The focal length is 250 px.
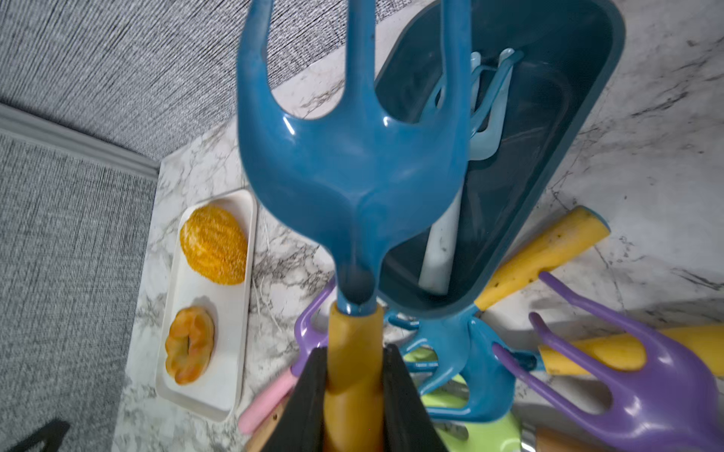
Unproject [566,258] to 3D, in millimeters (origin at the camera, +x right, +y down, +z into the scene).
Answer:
(153, 26, 180)

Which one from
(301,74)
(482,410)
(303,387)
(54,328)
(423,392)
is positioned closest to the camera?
(303,387)

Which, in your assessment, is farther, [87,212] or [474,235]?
[87,212]

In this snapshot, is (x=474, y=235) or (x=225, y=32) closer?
(x=474, y=235)

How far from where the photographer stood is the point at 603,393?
0.559 feet

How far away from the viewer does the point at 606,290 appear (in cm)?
18.1

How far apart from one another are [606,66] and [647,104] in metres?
0.07

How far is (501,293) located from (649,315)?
86 mm

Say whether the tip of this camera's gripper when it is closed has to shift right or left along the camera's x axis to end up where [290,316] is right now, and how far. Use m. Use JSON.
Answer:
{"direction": "left", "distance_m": 0.080}

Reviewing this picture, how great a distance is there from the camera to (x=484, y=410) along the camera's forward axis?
0.616 feet

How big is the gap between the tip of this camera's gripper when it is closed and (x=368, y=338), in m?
0.03

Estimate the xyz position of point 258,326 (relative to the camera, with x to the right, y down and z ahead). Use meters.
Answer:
(-0.131, 0.139, 0.352)

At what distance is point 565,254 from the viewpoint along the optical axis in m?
0.18

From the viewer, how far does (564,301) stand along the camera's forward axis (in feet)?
0.63

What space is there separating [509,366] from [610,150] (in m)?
0.17

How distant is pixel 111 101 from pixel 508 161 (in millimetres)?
683

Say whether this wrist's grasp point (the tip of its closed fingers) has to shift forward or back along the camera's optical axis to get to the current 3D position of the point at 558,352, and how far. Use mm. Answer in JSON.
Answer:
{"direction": "forward", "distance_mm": 72}

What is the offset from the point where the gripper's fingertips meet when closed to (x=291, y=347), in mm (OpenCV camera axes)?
(-76, 98, 220)

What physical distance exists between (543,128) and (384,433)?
0.25m

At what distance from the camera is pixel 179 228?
52.8 centimetres

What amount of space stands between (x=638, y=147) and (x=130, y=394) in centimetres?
78.6

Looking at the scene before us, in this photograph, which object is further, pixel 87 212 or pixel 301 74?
pixel 87 212

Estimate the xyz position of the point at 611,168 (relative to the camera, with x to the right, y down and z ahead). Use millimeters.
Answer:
(198, -36, 193)

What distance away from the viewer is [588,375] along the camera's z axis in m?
0.18

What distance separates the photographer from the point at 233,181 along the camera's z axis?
469 millimetres

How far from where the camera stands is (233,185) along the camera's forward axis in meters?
0.47

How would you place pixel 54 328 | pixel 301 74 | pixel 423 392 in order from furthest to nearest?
pixel 54 328 → pixel 301 74 → pixel 423 392
